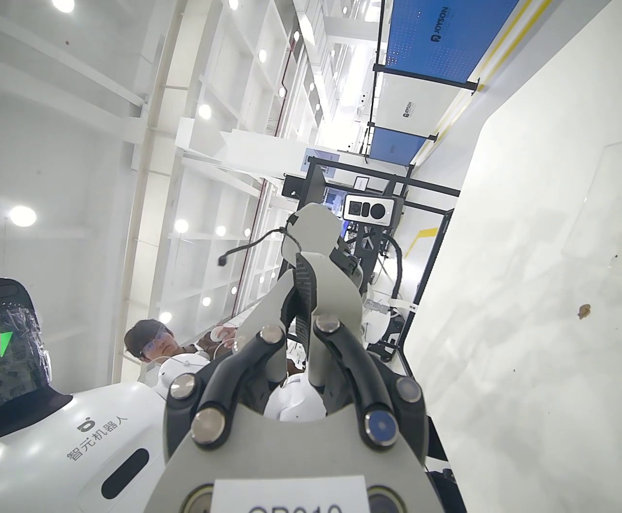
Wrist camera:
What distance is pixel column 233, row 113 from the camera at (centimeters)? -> Close to 346.9 centimeters.
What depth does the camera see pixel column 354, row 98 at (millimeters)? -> It's 4732 millimeters away.
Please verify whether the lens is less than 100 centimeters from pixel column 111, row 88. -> no
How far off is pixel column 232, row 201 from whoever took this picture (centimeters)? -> Close to 422.9 centimeters.
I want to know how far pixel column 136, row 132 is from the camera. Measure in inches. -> Somewhere near 98.3 inches.
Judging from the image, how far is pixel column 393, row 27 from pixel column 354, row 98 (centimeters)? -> roughly 349.8 centimeters
